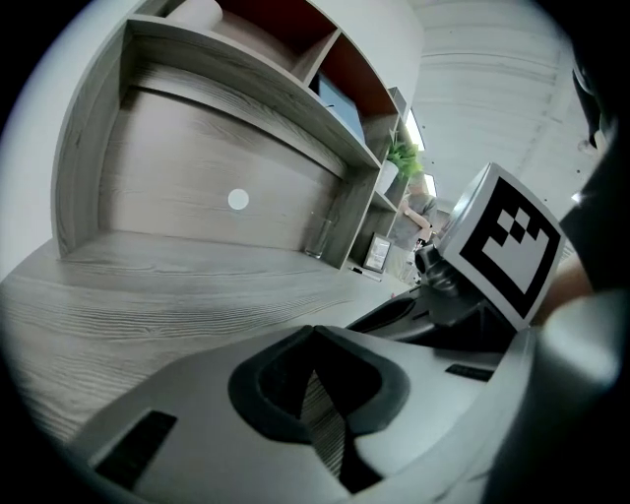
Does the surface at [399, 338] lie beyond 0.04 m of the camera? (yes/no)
Yes.
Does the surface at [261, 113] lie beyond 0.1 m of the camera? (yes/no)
Yes.
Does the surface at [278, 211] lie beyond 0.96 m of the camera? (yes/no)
No.
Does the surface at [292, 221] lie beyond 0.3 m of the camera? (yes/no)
Yes.
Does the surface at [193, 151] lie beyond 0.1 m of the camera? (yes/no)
Yes.
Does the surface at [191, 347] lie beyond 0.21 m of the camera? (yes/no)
No.
